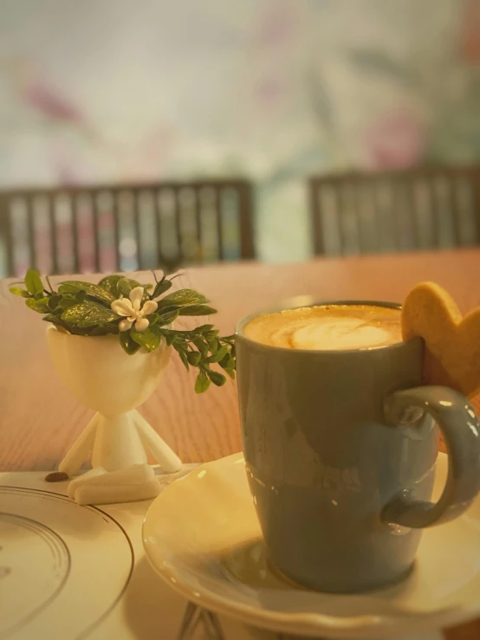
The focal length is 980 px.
Query: I'm checking: the green plant leaf at (88,314) further than 100 centimeters from the camera?
A: No B: Yes
Result: A
Query: Can you tell how far the small white flower is from the camera?
A: 50.7 centimeters B: 78.6 centimeters
Result: A
Query: Give an estimate of the distance between the green plant leaf at (88,314) and the latte foam at (328,327).
A: 21.6 centimeters B: 13.2 centimeters C: 35.3 centimeters
Result: B
Query: What's the z-distance of the white ceramic planter from the camera?
A: 51.9 centimeters B: 279.9 centimeters C: 159.6 centimeters D: 91.0 centimeters
Result: A
Query: Tell me the distance from the viewpoint to the green foliage sprig.
A: 71.5 centimeters B: 50.4 centimeters
Result: B
Query: Estimate the true distance between the small white flower at (133,310) and the white ceramic planter at (111,401).
A: 5.1 centimeters B: 3.1 centimeters C: 1.9 centimeters D: 1.2 centimeters
Result: A
